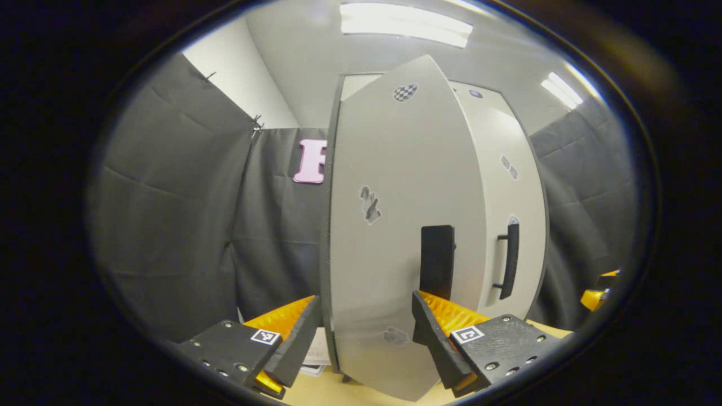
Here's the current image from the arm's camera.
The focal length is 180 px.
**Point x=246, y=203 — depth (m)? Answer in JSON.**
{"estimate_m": 0.956}

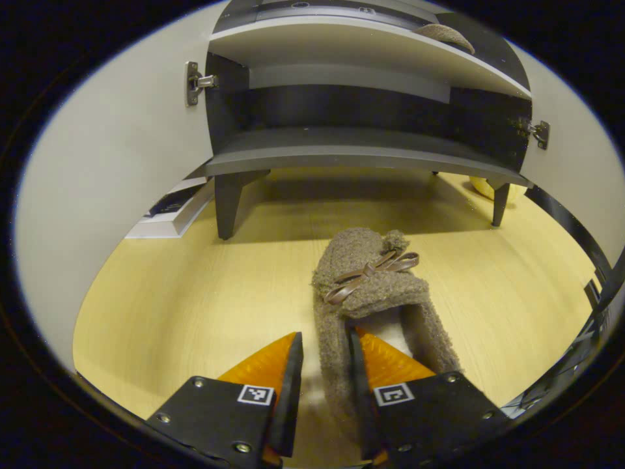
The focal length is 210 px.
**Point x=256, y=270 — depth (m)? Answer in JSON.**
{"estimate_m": 0.234}

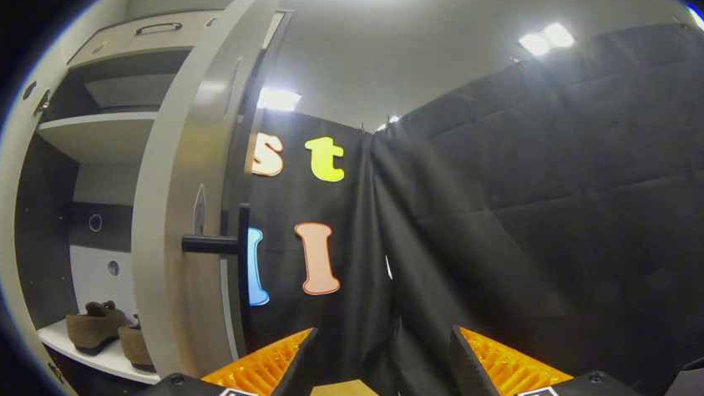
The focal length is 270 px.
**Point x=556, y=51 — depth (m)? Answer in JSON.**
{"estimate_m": 0.575}

